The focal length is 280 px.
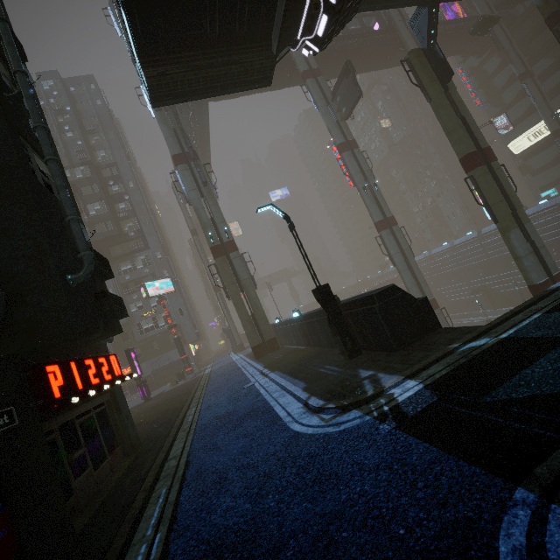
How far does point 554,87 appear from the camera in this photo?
4184 cm

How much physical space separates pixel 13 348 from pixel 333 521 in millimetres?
6491

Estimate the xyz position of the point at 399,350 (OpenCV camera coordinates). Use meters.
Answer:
(3.81, 2.25, 8.94)

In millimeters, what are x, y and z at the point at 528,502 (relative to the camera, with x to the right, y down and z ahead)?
(2400, 2154, 2709)

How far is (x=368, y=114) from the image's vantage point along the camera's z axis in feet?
246

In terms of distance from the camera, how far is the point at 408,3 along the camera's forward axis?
17.5 meters

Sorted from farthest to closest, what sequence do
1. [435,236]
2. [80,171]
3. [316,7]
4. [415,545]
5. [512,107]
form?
[435,236], [512,107], [80,171], [316,7], [415,545]

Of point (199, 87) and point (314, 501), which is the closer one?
point (314, 501)

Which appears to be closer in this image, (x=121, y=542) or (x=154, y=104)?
(x=121, y=542)

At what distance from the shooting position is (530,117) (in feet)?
149

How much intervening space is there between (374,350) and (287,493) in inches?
262

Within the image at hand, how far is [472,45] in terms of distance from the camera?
44.4m

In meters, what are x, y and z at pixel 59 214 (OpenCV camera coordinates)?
(-5.80, -1.72, 7.38)

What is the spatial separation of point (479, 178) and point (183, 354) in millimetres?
31178

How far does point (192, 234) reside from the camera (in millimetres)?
41062

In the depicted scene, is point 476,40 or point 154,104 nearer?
point 154,104

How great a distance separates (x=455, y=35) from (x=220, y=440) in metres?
58.1

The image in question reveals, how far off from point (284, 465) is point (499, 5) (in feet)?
203

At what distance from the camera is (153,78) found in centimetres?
1148

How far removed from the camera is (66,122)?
4125 centimetres

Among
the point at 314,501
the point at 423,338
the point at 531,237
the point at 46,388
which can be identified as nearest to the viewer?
the point at 314,501

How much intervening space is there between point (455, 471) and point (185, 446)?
807cm

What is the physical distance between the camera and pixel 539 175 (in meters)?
47.1
